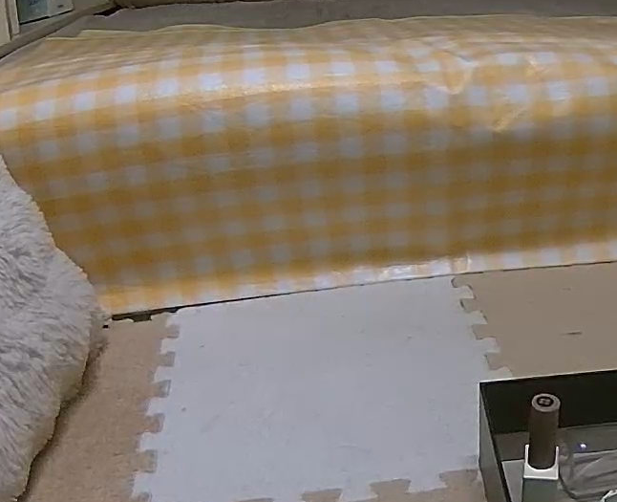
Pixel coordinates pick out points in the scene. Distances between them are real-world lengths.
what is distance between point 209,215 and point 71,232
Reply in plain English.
Roughly 14.0 centimetres.
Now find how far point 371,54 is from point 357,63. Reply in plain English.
Roughly 2.1 centimetres in a straight line.
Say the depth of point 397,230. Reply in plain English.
That's 69.3 centimetres.
